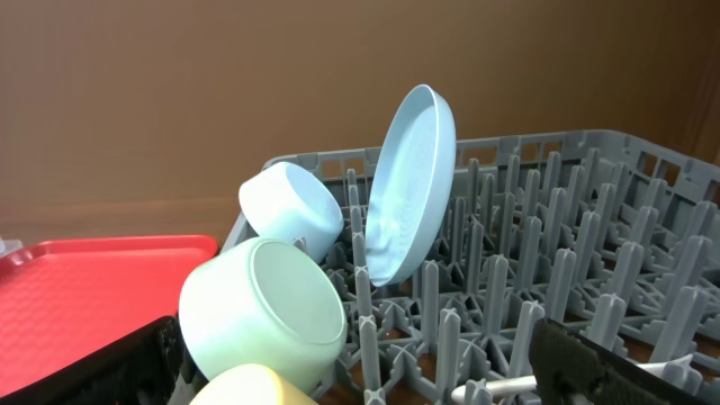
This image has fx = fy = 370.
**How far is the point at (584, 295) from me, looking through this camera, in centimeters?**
34.8 cm

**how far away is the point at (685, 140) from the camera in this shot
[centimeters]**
58.7 cm

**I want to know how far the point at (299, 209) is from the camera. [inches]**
13.7 in

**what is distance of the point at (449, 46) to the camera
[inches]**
21.3 in

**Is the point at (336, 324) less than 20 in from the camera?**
Yes

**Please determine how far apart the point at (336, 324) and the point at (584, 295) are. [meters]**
0.251 m

